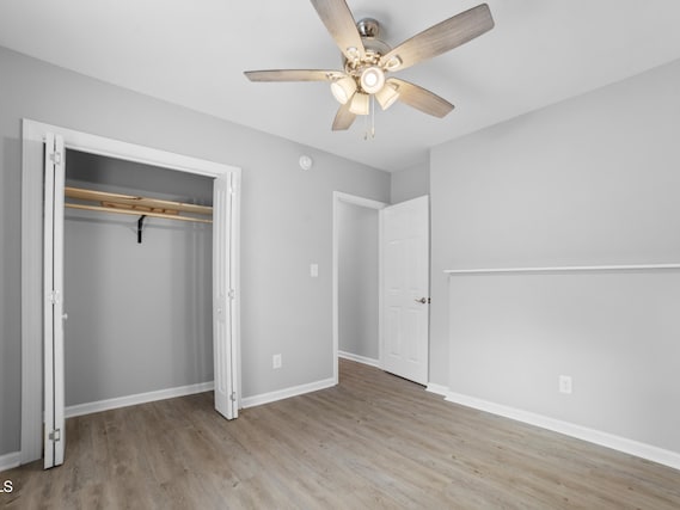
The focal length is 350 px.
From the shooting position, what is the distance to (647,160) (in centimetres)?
231

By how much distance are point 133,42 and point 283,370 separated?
9.32ft

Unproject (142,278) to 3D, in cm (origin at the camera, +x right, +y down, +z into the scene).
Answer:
(-189, 23, 350)

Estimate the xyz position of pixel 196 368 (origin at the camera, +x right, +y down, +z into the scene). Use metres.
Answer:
(-1.48, 1.18, 3.74)

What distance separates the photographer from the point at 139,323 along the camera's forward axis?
11.4ft

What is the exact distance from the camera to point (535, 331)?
2.81 meters

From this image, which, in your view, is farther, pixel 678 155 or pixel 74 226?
pixel 74 226

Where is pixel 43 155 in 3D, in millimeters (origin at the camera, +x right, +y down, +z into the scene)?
(-1894, -637, 2359)

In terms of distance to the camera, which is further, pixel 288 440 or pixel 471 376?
pixel 471 376

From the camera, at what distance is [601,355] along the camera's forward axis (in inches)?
96.2

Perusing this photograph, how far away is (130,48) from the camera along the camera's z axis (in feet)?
7.43

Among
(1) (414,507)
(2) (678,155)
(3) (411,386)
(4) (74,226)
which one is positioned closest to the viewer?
(1) (414,507)

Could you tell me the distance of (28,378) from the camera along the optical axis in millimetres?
2260

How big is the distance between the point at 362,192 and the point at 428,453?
286cm

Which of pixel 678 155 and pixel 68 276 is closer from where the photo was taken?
pixel 678 155

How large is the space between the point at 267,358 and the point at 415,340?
164cm

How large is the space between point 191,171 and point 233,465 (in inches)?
88.5

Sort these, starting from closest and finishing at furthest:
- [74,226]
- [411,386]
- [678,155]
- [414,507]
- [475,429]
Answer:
[414,507]
[678,155]
[475,429]
[74,226]
[411,386]

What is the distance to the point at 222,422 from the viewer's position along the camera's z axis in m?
2.92

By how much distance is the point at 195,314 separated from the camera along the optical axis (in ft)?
12.4

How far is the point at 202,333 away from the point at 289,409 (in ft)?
4.25

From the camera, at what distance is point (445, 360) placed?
140 inches

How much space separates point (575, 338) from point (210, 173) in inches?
127
